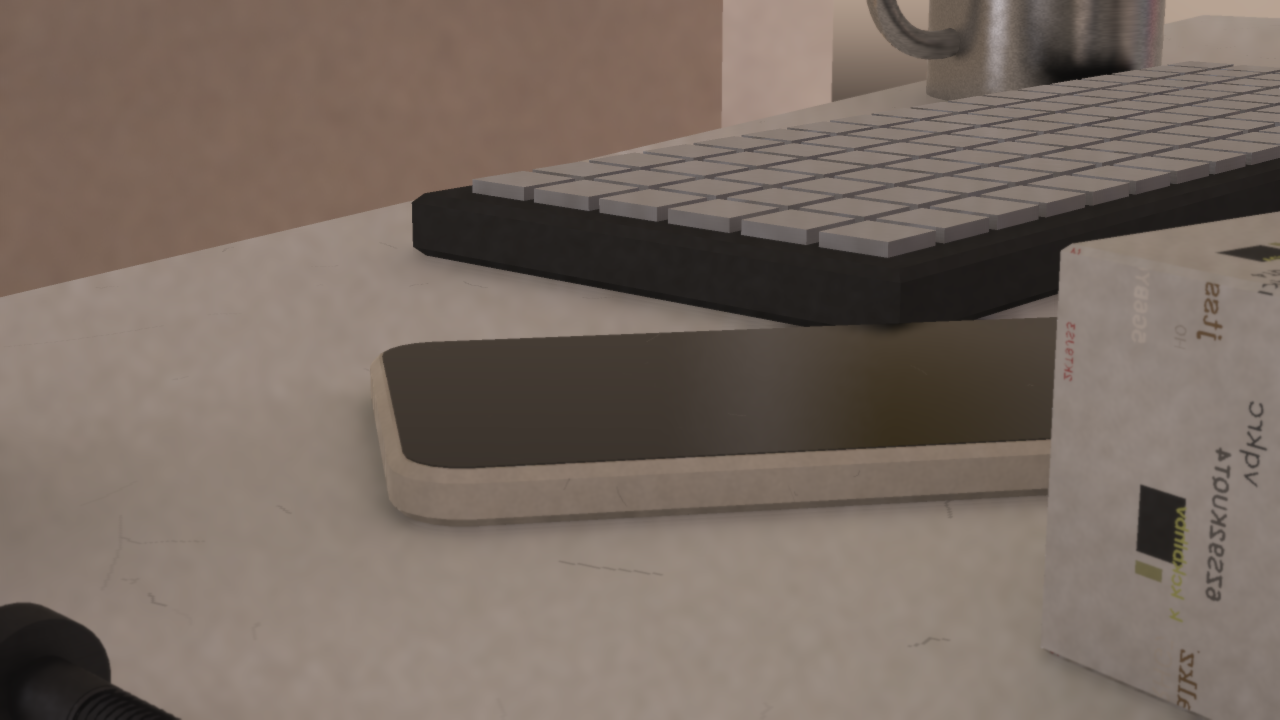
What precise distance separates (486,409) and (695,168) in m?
0.178

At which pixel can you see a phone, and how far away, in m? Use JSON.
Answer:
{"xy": [715, 420], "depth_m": 0.298}

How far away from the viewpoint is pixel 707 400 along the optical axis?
1.011 ft

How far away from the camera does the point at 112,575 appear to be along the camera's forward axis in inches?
10.18

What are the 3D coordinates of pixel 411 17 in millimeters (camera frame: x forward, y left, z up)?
(1001, 111, 166)

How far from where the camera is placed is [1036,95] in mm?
606

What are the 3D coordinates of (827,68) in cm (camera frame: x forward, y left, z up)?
(553.5, -50.3, 78.3)

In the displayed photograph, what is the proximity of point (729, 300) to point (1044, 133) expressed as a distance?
16.5 centimetres

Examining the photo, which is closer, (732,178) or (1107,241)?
(1107,241)

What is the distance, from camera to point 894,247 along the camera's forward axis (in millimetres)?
386

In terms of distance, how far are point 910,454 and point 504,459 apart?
0.056m

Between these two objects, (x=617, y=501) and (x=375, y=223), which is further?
(x=375, y=223)

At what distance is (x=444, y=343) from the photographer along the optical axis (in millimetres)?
343

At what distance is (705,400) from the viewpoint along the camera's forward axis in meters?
0.308

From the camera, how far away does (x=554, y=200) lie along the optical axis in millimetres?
440

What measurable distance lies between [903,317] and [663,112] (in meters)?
0.854

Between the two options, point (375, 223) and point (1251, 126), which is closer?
point (375, 223)

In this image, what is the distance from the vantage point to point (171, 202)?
877 millimetres
